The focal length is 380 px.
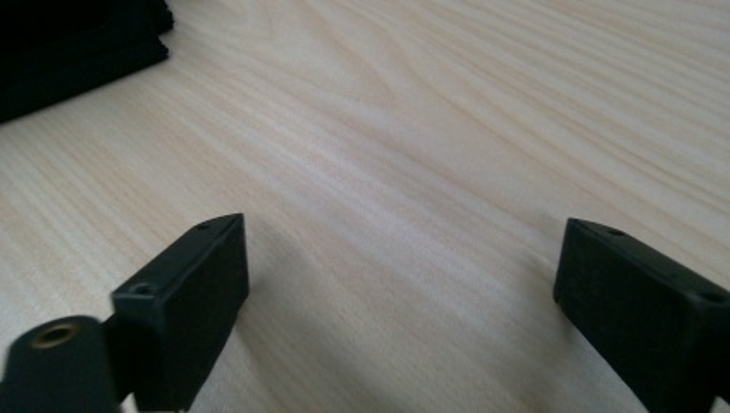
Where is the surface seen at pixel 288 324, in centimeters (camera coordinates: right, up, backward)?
(-2.0, -3.1, -9.7)

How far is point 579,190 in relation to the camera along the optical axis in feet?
0.378

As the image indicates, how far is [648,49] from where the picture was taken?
14.3 centimetres

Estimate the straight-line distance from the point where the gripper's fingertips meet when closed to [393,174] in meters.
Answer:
0.017

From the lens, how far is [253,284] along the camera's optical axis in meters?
0.102

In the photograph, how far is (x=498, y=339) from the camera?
0.096m

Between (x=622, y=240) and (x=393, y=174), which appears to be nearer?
(x=622, y=240)

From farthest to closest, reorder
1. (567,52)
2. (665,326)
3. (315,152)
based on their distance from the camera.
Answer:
(567,52) > (315,152) > (665,326)

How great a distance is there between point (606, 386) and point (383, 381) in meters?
0.055

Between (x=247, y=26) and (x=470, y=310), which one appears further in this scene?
(x=247, y=26)

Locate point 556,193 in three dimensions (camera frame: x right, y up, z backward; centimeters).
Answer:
(5.9, 0.4, -11.5)

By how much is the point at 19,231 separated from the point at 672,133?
0.207m

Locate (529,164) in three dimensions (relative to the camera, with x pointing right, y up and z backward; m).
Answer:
(0.053, 0.013, -0.119)

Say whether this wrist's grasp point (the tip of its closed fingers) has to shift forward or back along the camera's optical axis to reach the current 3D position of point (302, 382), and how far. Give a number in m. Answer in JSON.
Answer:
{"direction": "back", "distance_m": 0.021}

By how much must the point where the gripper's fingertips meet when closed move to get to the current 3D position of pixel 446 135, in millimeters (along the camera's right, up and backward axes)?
(18, 30, -12)

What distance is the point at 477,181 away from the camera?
0.381 feet

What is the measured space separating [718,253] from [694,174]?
0.027 metres

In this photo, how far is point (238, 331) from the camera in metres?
0.096

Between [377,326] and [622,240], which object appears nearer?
[622,240]

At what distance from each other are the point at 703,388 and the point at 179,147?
13.7cm

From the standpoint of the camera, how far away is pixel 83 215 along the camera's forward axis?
0.110 metres

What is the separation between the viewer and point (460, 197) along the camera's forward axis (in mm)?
114

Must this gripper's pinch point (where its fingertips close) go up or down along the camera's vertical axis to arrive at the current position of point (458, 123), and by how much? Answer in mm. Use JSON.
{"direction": "up", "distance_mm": 35}

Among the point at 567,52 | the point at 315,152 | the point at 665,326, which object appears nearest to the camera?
the point at 665,326

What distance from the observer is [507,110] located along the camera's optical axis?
128mm

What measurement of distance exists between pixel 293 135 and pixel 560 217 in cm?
8.7

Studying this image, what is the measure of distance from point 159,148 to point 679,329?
0.137 meters
